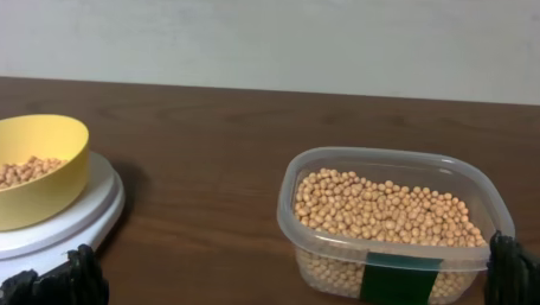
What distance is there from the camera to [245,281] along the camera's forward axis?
0.30 metres

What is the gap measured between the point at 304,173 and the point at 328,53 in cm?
31.1

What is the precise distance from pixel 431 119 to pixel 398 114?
0.150 feet

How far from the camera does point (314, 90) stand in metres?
0.61

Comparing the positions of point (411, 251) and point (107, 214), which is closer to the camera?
point (411, 251)

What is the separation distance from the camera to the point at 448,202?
0.992 feet

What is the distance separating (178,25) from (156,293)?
0.42 metres

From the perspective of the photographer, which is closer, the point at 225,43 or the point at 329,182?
the point at 329,182

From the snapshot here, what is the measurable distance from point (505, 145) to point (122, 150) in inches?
18.68

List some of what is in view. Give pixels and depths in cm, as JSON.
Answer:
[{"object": "small pale yellow round bowl", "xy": [7, 198], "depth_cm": 27.3}]

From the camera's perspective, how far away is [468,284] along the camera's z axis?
0.824 feet

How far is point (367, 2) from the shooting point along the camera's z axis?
0.53 metres

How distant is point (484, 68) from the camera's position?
0.55 meters

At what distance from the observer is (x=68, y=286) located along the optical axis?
8.2 centimetres

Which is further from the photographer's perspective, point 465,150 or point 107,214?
point 465,150

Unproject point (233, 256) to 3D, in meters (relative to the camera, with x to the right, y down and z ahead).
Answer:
(-0.030, 0.087, 0.326)

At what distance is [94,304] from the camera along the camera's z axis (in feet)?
0.30

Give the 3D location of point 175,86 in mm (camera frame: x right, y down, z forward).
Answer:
(-156, -111, 645)
